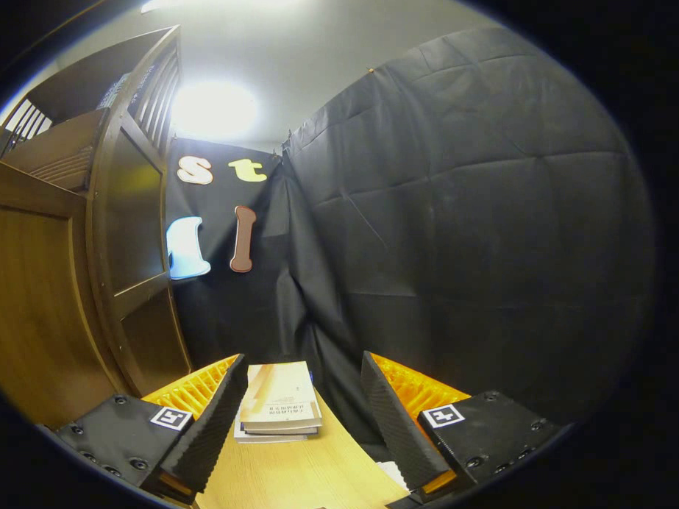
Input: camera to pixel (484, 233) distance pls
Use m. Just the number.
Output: 0.481
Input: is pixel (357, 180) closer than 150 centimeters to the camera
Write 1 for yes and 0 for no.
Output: 1
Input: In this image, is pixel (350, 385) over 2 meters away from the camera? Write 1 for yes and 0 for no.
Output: 0
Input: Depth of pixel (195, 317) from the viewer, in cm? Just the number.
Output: 64.2
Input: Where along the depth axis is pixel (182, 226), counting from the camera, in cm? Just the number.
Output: 71.1
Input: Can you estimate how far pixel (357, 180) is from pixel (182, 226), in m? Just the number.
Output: 0.664
